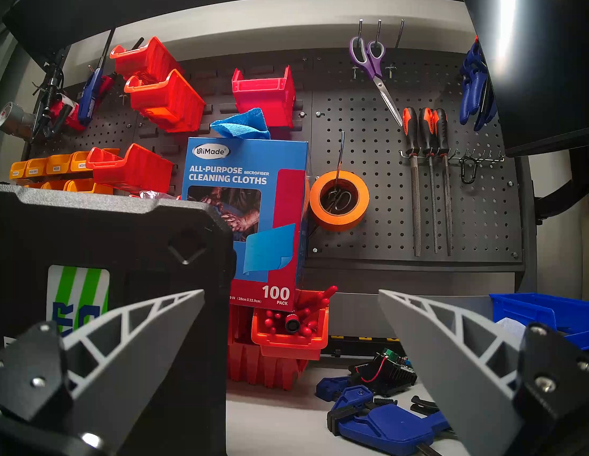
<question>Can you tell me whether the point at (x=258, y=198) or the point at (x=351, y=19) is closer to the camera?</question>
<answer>the point at (x=258, y=198)</answer>
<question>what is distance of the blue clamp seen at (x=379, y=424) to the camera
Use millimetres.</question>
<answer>279 mm</answer>
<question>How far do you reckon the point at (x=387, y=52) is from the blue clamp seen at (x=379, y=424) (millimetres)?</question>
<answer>724 mm</answer>
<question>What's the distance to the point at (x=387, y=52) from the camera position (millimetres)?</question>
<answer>567 mm</answer>
